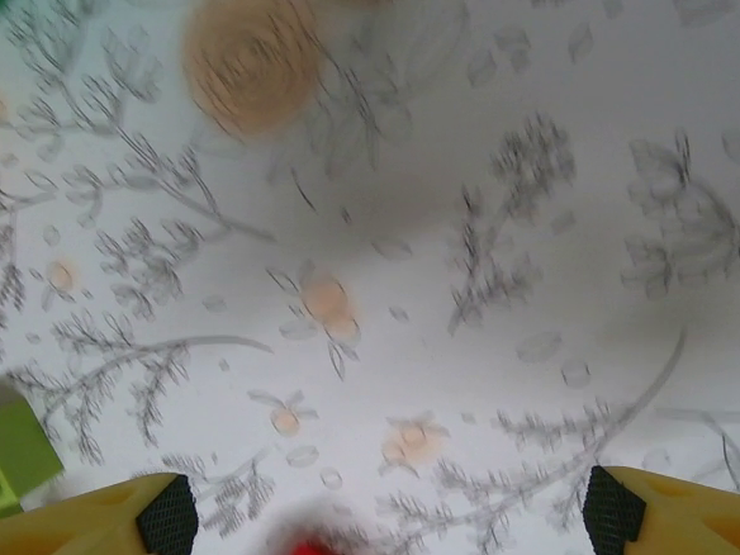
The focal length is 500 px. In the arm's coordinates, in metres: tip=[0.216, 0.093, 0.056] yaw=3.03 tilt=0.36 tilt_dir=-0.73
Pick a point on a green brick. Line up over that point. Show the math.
Green brick: pixel (15, 456)
Spot straight below the gripper: (437, 396)
Gap right in the picture: about -0.146 m
Gap up in the picture: about -0.032 m
Picture right, in the arm's axes = (cos(yaw), sin(yaw)) = (cos(3.03), sin(3.03)) = (-0.994, 0.111)
Picture up, in the arm's axes = (-sin(yaw), cos(yaw)) = (-0.111, -0.994)
Move = gap right * picture right + gap up * picture up = -0.146 * (-0.994, 0.111) + (-0.032) * (-0.111, -0.994) = (0.149, 0.016) m
New position = tip + move = (0.216, 0.093) + (0.149, 0.016) = (0.365, 0.109) m
Length of the move = sqrt(0.149^2 + 0.016^2) = 0.150 m
Lined up before moving (within 0.02 m)? 0.150 >= 0.02, so no
